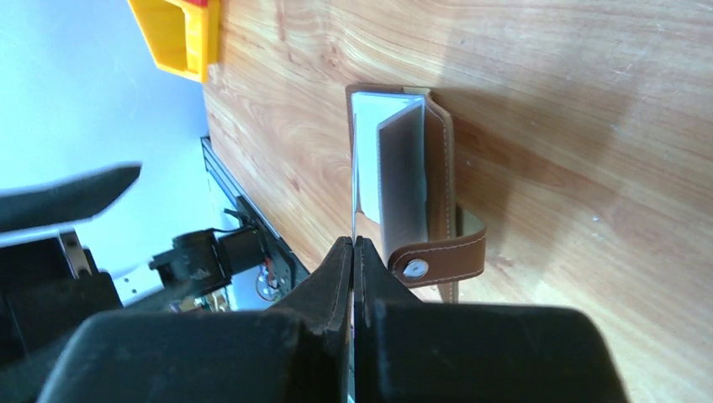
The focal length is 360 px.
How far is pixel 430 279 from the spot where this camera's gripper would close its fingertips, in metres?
0.05

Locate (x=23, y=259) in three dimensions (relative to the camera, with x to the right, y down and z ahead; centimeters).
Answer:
(-19.1, 3.5, 20.7)

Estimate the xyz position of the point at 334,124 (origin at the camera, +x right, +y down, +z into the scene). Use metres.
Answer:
(-0.016, -0.065, 0.313)

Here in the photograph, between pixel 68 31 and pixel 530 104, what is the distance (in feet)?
2.15

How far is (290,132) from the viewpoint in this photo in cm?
39.1

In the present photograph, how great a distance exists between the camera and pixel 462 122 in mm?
201

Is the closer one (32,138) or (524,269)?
(524,269)

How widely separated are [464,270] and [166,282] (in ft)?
1.40

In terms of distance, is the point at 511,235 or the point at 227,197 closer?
the point at 511,235

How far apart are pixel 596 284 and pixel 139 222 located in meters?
0.81

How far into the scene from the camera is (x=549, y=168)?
168 mm

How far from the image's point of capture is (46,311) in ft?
0.66

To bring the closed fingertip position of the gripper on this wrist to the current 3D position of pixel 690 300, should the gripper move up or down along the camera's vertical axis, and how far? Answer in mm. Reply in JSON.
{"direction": "down", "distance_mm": 21}

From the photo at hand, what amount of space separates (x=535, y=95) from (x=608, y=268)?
0.08 m

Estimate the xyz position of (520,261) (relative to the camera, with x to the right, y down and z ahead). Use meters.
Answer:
(0.092, 0.034, 0.197)

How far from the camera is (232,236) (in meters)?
0.53

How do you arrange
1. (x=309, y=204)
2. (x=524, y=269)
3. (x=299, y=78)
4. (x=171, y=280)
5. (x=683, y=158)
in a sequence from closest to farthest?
1. (x=683, y=158)
2. (x=524, y=269)
3. (x=299, y=78)
4. (x=309, y=204)
5. (x=171, y=280)

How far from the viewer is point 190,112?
0.70 metres

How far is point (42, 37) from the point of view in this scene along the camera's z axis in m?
0.52

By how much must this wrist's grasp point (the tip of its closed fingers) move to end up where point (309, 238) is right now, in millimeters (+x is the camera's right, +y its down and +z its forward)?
(-46, 29, 285)

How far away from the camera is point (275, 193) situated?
48.4 cm

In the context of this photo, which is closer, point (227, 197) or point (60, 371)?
point (60, 371)

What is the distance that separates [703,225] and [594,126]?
5.1cm

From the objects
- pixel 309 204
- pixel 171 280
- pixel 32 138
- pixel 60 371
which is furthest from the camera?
pixel 32 138

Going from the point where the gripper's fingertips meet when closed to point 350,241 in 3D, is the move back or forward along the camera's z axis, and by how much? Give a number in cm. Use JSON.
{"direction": "back", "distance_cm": 1.9}

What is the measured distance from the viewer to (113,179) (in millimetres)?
188
